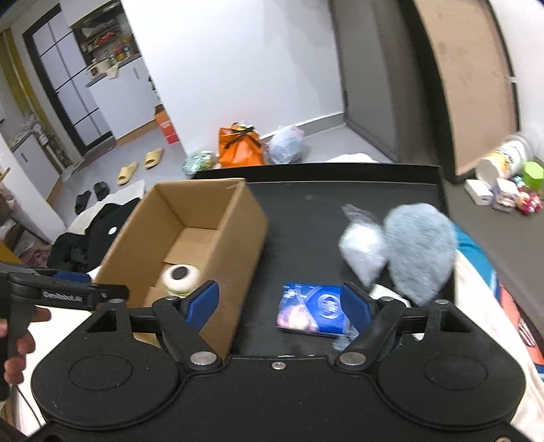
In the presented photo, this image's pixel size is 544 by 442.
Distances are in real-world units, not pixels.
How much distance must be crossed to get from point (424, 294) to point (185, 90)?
119.1cm

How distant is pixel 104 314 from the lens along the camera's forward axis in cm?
7.2

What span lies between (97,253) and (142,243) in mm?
653

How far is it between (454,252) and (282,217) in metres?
0.231

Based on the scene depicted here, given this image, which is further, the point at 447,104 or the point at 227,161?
the point at 227,161

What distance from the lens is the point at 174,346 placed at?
6.0 centimetres

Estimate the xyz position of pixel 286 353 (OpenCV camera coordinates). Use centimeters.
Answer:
(0.7, 13.2, 23.6)

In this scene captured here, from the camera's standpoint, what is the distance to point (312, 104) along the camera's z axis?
1.261 m

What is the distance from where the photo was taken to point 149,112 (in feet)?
6.461

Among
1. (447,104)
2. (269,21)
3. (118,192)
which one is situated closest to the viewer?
(447,104)

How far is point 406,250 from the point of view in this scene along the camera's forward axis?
20.7cm

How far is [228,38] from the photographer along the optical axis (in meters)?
0.895

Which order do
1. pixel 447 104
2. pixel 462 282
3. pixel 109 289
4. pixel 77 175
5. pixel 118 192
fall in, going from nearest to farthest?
pixel 109 289 < pixel 462 282 < pixel 447 104 < pixel 118 192 < pixel 77 175

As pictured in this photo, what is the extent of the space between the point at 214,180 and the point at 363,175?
204 millimetres

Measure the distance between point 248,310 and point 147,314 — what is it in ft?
0.690

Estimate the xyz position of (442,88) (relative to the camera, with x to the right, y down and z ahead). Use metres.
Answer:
(0.253, -0.209, 0.290)

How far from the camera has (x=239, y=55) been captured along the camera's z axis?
969mm

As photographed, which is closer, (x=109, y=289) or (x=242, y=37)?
(x=109, y=289)

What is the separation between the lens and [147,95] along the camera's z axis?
1.856 m

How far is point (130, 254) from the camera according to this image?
29.8cm

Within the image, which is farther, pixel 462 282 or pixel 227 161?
pixel 227 161

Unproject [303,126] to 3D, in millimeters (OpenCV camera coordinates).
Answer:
(132, -535, 1330)

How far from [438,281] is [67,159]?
334.7cm
